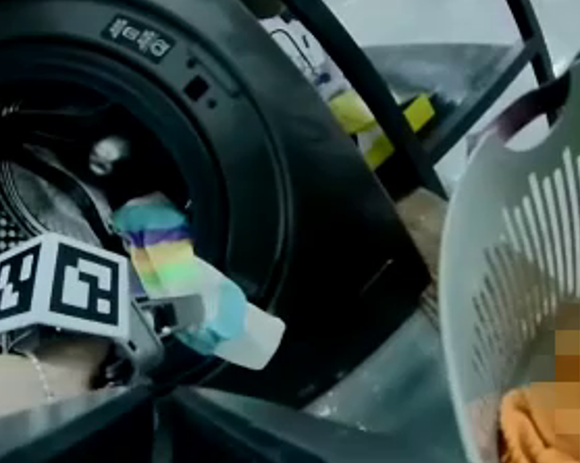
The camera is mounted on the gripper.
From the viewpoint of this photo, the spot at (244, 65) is 25.8 cm away.
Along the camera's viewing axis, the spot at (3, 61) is 16.8 cm out.
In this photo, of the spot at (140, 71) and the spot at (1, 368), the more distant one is the spot at (140, 71).
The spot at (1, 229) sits 47.3 cm from the camera.
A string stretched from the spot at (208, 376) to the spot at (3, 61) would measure 42.5 cm.
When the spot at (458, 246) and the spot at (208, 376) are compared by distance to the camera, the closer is the spot at (458, 246).
